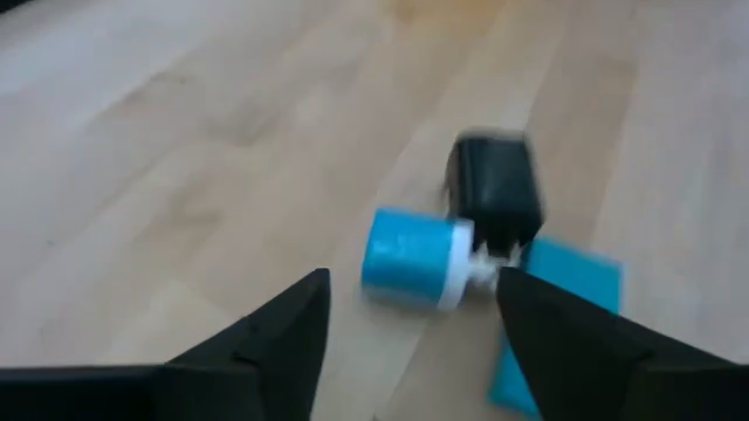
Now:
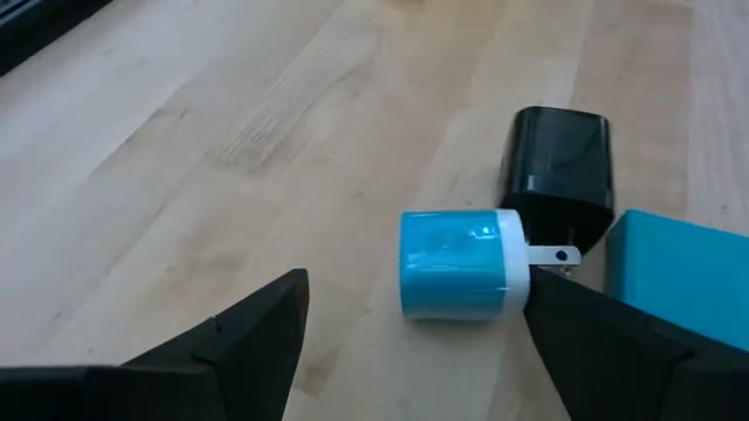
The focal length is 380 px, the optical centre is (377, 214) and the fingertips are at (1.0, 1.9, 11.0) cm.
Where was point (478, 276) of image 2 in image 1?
[427, 272]
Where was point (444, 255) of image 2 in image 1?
[404, 251]
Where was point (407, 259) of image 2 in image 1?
[374, 248]
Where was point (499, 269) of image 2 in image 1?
[443, 268]
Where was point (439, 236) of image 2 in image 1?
[404, 235]
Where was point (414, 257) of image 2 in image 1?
[381, 248]
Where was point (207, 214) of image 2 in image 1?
[196, 173]
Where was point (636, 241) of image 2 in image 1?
[538, 262]
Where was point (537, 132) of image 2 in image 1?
[484, 161]
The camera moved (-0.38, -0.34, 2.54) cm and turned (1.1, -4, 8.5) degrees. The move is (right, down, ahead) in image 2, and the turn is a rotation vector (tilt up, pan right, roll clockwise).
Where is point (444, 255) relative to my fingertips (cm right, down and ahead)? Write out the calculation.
Same point in image 1: (404, 251)
Lens distortion: small
Without the rotation = (404, 251) rotated by (-1.1, 4, -8.5) degrees = (437, 252)
Shift in x = 437 - 444 = -7 px, too small to triangulate
Depth by eye: about 10.5 cm
Right of the camera = (x - centre x) * depth / focal length = (444 - 377) * 10.5 / 380 = 1.9 cm
Down from the camera = (y - centre y) * depth / focal length = (255 - 214) * 10.5 / 380 = 1.1 cm
From the fingertips = (right, down, depth) - fingertips = (1.9, 1.1, 10.5) - (1.0, 1.9, 11.0) = (0.9, -0.8, -0.5) cm
Between the fingers? yes
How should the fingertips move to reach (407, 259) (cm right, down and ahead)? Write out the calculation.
Same point in image 1: (374, 248)
Lens distortion: small
Without the rotation = (374, 248) rotated by (-1.1, 4, -8.5) degrees = (406, 254)
Shift in y = 254 - 259 = -5 px, too small to triangulate
Depth by eye: about 10.7 cm
Right of the camera = (x - centre x) * depth / focal length = (407 - 377) * 10.7 / 380 = 0.8 cm
Down from the camera = (y - centre y) * depth / focal length = (259 - 214) * 10.7 / 380 = 1.3 cm
From the fingertips = (right, down, depth) - fingertips = (0.8, 1.3, 10.7) - (1.0, 1.9, 11.0) = (-0.2, -0.6, -0.3) cm
Between the fingers? yes
